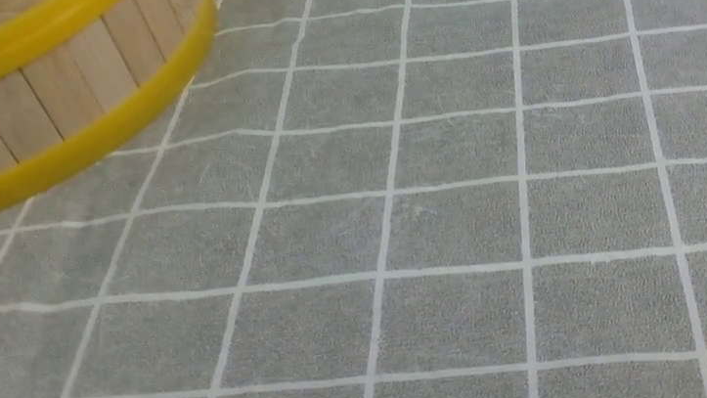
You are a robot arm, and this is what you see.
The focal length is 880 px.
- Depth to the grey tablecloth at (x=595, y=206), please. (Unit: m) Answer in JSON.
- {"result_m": 0.294}
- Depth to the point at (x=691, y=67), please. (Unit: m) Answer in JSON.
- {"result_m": 0.333}
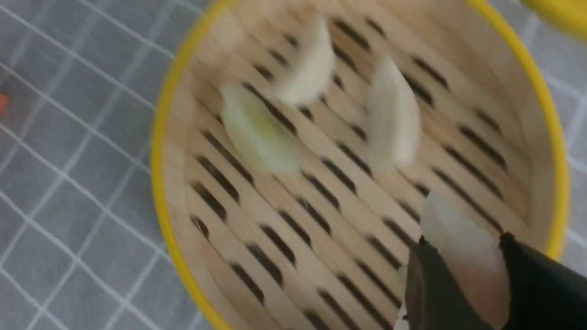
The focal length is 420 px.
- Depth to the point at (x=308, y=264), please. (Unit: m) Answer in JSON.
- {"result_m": 0.250}
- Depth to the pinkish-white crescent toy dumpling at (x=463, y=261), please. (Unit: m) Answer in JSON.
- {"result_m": 0.102}
